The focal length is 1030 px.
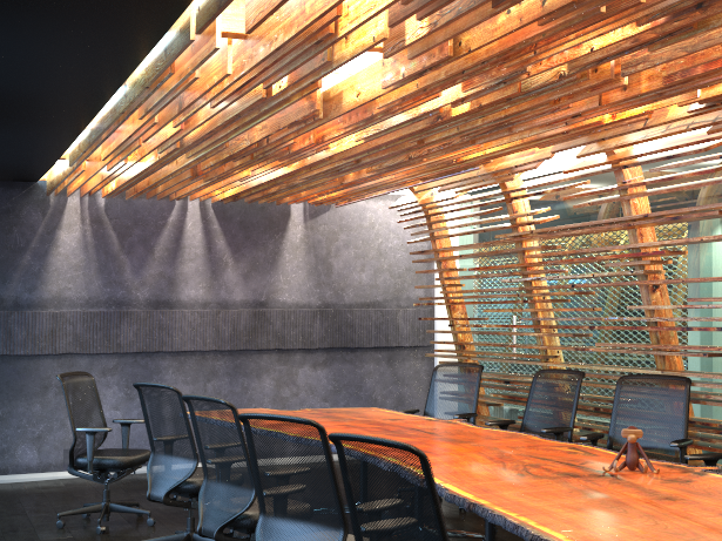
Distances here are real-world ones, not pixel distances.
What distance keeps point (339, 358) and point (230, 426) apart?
6433 mm

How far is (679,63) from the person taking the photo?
5506 millimetres

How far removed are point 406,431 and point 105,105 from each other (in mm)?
3189

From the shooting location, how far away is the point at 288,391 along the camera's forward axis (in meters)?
12.1

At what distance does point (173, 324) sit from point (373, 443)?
7901 millimetres

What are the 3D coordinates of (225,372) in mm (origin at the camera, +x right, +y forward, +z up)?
(-1487, 11795, -1087)

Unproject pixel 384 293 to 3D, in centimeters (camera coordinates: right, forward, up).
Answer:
(28, 1259, -26)

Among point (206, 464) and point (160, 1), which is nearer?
point (160, 1)

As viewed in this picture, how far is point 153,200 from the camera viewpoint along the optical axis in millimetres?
11534

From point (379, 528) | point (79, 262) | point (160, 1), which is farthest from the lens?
point (79, 262)

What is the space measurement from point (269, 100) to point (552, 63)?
1.79 m

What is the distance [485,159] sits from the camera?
8661 mm

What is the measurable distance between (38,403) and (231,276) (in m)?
2.39

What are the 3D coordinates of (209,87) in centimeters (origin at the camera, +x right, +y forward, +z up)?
(-87, 583, 103)

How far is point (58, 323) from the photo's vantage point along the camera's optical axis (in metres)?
11.1

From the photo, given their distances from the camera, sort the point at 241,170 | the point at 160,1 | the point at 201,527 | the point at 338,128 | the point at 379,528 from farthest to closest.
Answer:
1. the point at 241,170
2. the point at 338,128
3. the point at 201,527
4. the point at 160,1
5. the point at 379,528

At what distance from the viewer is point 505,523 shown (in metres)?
4.46

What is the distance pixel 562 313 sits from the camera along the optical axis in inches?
425

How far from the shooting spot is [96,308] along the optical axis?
443 inches

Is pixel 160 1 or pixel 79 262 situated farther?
pixel 79 262

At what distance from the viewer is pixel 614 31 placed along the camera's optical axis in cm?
490

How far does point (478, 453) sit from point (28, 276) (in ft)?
20.2

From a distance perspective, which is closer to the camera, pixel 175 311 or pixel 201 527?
pixel 201 527
